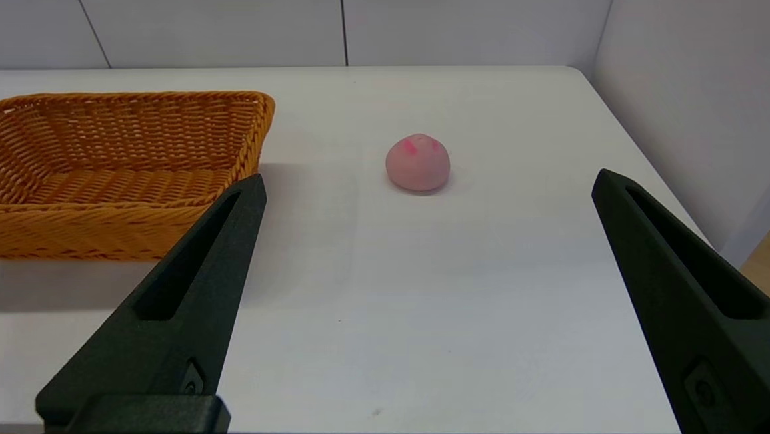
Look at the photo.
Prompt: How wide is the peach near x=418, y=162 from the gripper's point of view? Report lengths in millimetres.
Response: 62 millimetres.

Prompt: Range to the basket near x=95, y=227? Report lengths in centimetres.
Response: 30.4 centimetres.

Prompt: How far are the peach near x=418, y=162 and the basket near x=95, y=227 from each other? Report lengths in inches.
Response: 10.2 inches.

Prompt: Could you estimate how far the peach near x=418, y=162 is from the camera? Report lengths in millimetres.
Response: 399 millimetres.

